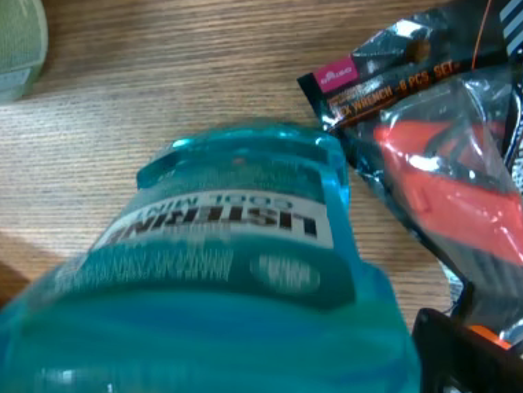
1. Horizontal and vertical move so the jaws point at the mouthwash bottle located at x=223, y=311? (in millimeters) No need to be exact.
3 millimeters to the right, 22 millimeters up
